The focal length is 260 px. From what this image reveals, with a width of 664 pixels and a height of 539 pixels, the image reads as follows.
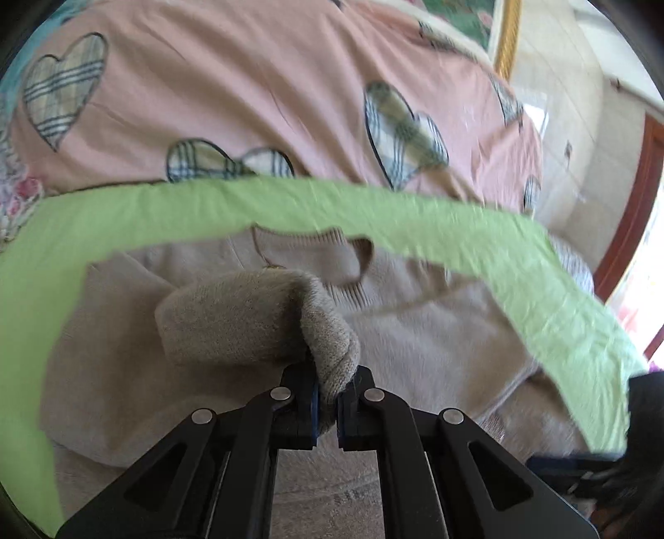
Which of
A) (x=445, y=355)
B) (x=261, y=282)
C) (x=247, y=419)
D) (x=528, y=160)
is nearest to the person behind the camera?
(x=247, y=419)

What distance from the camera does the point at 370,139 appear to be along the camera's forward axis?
1.200 ft

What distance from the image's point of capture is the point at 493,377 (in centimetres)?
21.6

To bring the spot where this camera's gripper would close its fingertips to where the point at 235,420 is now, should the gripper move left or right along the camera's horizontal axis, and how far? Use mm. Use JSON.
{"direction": "left", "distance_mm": 29}

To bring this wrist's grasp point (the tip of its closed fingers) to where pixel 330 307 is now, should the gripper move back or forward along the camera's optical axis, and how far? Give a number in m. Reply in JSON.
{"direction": "back", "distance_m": 0.027}

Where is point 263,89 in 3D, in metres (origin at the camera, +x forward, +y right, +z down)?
(0.267, -0.086, -0.251)

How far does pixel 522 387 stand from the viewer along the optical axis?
20.6cm

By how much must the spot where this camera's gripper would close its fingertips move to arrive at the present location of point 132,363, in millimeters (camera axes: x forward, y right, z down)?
(6, -139, 27)

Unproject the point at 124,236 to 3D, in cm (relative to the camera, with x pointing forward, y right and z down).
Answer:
(22.4, -23.3, -4.7)

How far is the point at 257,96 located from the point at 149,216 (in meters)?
0.21

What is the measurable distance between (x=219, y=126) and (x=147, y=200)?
0.14m

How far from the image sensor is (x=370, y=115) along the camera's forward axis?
339mm

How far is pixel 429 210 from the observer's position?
447 millimetres

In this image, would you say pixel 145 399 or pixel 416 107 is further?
pixel 416 107

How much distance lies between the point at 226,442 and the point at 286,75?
1.230 ft

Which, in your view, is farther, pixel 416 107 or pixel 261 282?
pixel 416 107

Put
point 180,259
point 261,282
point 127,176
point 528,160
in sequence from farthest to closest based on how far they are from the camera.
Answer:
point 528,160 > point 127,176 > point 180,259 > point 261,282

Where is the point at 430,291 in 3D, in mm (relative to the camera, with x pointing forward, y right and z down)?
(300, 128, 18)

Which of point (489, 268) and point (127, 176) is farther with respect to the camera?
point (489, 268)

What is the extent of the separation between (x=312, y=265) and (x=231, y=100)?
244 millimetres

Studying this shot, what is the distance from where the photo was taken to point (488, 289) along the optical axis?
0.32 m

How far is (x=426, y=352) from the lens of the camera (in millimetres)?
236

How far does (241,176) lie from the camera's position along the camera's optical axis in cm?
34.2

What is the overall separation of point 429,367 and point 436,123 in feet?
1.40

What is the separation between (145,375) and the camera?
13.6 cm

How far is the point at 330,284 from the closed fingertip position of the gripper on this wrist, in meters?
0.13

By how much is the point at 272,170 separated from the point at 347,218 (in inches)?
5.28
